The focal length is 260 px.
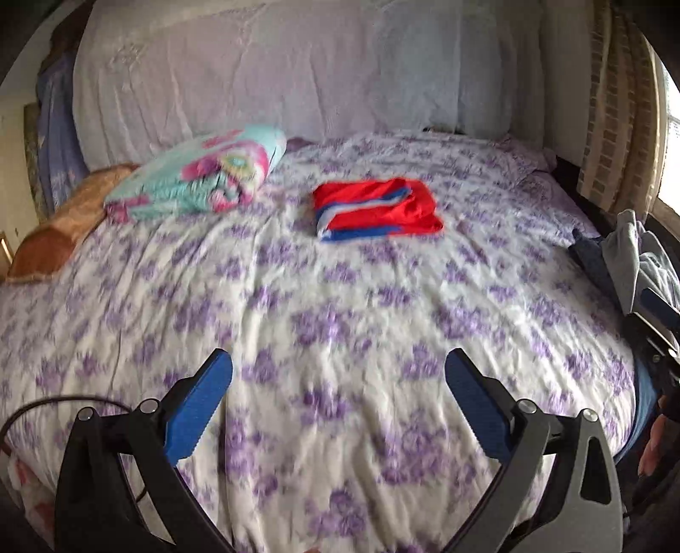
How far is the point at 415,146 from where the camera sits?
0.70 m

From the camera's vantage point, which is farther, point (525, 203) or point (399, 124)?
point (399, 124)

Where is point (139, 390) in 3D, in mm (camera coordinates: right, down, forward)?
(-196, 108, 185)

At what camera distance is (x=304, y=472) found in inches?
6.12

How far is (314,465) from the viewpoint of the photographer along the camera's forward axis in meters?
0.16

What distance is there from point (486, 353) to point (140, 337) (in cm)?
38.9

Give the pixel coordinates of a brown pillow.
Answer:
(63, 226)

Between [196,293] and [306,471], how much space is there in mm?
241

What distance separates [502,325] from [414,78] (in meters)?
0.77

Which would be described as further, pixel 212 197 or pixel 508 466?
pixel 212 197

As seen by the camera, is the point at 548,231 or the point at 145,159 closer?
the point at 548,231

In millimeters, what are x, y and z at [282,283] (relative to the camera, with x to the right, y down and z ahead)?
(-72, 5, 333)

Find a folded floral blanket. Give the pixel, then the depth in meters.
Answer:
(199,175), 0.458 meters

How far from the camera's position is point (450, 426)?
0.18 meters

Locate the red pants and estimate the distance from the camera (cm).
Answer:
(376, 211), 43.3 cm

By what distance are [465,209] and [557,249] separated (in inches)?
9.33

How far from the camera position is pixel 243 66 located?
58.8cm

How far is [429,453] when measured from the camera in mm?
165

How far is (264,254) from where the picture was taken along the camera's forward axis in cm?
38.3

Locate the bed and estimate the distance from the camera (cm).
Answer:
[340,306], 30.3 cm

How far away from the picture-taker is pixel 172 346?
23.0cm
